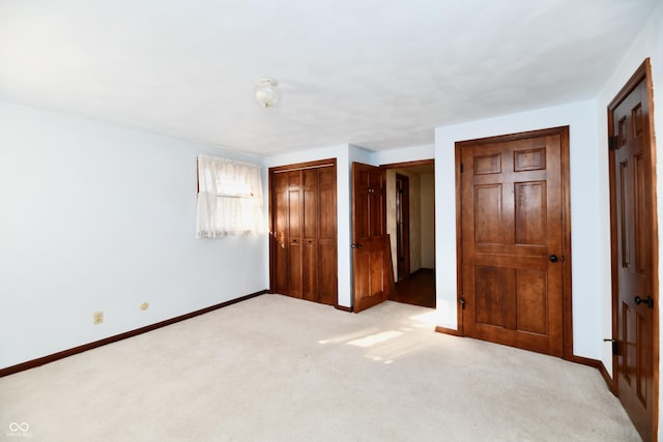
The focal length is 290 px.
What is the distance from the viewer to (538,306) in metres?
2.82

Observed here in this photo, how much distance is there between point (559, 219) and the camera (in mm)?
2715

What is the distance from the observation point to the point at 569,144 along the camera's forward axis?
2674mm

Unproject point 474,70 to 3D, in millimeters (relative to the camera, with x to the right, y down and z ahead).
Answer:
(1015, -1063, 2070)

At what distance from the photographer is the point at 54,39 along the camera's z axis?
1.66m

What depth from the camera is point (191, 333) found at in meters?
3.36

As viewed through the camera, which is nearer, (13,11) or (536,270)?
(13,11)

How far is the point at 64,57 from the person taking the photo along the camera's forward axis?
6.06 ft

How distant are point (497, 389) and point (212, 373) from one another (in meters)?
2.30

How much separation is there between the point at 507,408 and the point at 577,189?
1985mm

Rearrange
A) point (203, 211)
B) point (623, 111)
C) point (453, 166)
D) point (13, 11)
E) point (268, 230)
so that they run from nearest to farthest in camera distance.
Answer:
1. point (13, 11)
2. point (623, 111)
3. point (453, 166)
4. point (203, 211)
5. point (268, 230)

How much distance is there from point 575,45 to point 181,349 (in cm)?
400

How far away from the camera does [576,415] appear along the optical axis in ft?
6.35

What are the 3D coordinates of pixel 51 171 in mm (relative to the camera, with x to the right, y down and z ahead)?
(-2663, -473, 2781)

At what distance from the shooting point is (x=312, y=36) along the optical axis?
5.40 ft

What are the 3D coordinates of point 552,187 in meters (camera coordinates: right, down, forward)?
(2.07, -0.31, 2.74)

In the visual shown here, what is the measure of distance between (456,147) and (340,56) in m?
1.90

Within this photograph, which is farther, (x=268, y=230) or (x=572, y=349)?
(x=268, y=230)

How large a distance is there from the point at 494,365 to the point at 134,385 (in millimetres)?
3019

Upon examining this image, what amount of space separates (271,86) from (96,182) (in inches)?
91.1

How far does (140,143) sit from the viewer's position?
343 centimetres

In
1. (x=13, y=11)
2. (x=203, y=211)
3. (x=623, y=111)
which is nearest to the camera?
(x=13, y=11)

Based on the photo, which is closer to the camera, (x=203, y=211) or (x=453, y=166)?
(x=453, y=166)
